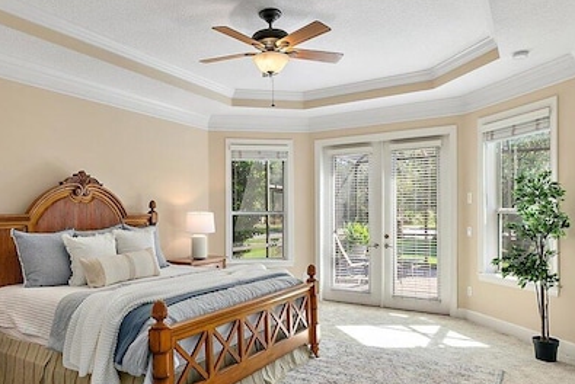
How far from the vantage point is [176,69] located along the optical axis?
4.82 metres

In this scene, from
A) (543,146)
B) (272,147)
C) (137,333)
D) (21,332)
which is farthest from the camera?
(272,147)

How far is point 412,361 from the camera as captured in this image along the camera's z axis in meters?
3.99

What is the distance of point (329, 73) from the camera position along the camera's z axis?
522cm

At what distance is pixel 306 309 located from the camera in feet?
13.5

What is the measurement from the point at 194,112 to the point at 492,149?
3.56 m

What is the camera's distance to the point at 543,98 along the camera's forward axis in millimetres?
4583

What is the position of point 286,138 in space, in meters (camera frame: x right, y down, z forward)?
(-0.04, -0.74, 6.60)

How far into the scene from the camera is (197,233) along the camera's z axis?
550 cm

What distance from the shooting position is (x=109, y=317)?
2.62m

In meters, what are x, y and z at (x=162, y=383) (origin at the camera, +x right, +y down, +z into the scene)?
(-0.67, 1.03, 2.39)

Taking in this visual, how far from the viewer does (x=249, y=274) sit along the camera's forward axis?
12.7 ft

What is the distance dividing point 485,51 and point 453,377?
2.88 m

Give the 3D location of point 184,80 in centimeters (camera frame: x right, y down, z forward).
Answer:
(-114, -121, 505)

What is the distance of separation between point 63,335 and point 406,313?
4232 millimetres

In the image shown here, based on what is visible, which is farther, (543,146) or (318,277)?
(318,277)

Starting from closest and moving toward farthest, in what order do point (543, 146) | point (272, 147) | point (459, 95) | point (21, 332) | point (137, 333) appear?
point (137, 333) < point (21, 332) < point (543, 146) < point (459, 95) < point (272, 147)

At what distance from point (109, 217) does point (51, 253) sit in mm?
1079

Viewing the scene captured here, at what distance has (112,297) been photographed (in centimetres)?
280

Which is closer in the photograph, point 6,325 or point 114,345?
point 114,345

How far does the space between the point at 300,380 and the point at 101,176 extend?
9.45 ft

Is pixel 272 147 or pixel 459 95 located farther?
pixel 272 147

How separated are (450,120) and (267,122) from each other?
2358 mm
